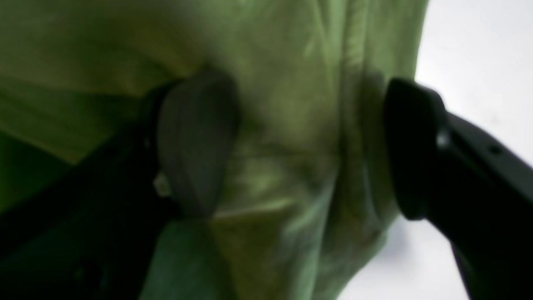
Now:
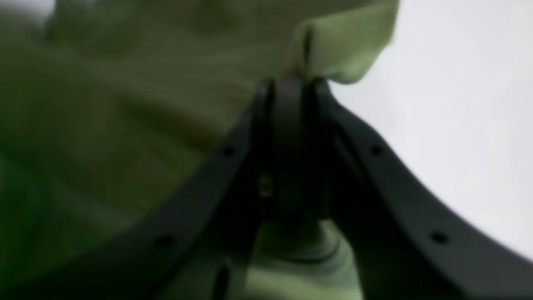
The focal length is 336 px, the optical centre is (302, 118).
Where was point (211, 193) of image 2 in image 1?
on the gripper
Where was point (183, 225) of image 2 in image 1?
on the gripper
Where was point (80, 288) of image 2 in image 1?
on the gripper
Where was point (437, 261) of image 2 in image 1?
on the gripper
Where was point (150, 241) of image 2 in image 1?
on the gripper
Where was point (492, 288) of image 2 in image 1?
on the gripper
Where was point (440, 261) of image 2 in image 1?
on the gripper
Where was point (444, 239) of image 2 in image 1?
on the gripper
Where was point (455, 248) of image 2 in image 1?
on the gripper
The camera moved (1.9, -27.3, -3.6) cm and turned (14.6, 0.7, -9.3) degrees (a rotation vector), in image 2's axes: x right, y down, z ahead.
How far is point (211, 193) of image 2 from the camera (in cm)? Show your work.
Match in image 1: it moves with the camera, so can't triangulate
Depth: about 7.0 cm
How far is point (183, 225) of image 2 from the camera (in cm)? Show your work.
Match in image 1: it moves with the camera, so can't triangulate
Depth: about 6.2 cm
